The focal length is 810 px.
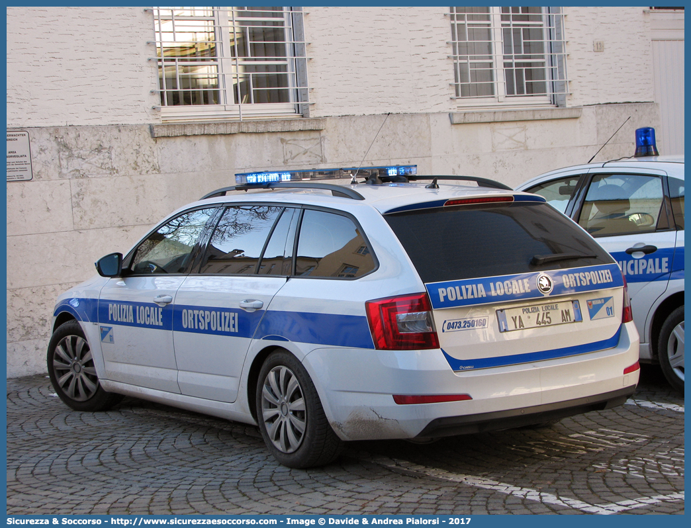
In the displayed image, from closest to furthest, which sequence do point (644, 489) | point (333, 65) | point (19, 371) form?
point (644, 489), point (19, 371), point (333, 65)

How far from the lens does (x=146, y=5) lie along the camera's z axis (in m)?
9.37

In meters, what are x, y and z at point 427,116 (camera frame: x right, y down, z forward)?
(1.10, -1.98, 10.92)

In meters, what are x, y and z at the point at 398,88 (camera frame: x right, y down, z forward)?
(0.69, -2.32, 10.75)

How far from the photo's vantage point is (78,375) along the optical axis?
21.8 ft

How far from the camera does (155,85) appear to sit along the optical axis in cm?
947

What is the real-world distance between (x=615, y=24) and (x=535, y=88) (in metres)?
1.53

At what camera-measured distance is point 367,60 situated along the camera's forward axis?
34.7ft

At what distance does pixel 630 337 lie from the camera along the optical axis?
4590mm

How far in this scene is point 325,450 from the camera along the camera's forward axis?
4.50m

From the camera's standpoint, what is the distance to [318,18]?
1029cm

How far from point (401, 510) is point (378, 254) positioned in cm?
130

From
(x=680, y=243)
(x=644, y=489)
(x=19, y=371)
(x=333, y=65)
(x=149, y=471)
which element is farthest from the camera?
(x=333, y=65)

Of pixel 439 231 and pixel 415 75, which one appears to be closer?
pixel 439 231

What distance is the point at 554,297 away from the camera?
434cm

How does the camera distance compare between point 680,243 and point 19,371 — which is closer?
point 680,243

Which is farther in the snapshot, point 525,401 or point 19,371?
point 19,371

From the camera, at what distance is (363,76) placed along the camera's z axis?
10.6 meters

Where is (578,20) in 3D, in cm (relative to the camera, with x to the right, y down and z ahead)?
(341, -355, 1188)

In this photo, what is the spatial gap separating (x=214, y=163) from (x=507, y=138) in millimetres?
4264

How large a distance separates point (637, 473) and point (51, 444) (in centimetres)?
386

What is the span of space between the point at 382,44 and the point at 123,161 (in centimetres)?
372

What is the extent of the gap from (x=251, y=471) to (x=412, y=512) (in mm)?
1231
